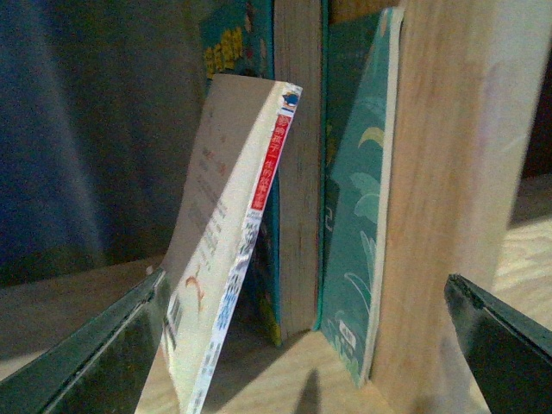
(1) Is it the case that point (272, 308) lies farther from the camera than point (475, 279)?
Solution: yep
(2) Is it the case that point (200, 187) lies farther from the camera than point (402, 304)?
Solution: yep
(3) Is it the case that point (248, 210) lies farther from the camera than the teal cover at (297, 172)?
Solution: nope
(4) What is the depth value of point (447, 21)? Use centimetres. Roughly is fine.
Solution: roughly 13 cm
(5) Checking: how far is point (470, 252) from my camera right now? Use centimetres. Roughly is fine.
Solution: roughly 15 cm
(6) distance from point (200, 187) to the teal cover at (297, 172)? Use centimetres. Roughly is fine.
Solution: roughly 6 cm
